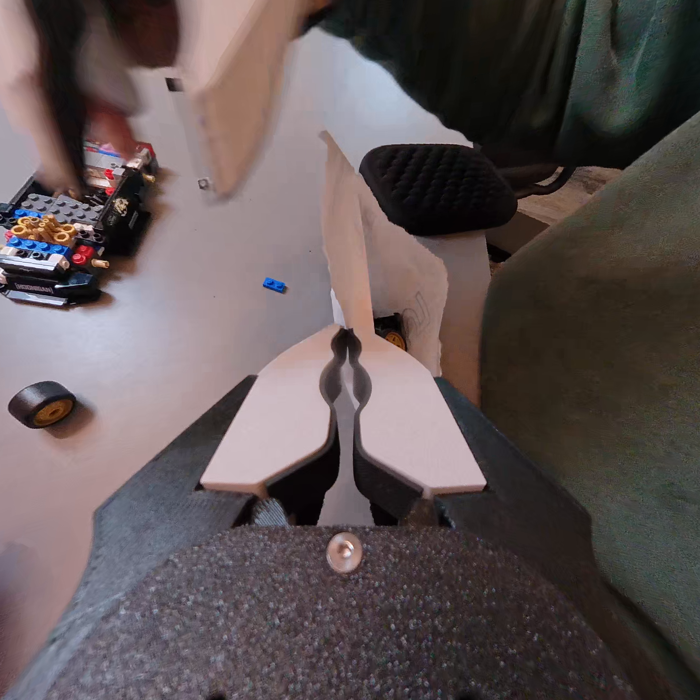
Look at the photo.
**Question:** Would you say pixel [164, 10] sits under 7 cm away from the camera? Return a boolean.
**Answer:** False

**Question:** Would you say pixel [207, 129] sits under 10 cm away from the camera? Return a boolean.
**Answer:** True

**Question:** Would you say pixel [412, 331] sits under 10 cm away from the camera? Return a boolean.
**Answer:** False

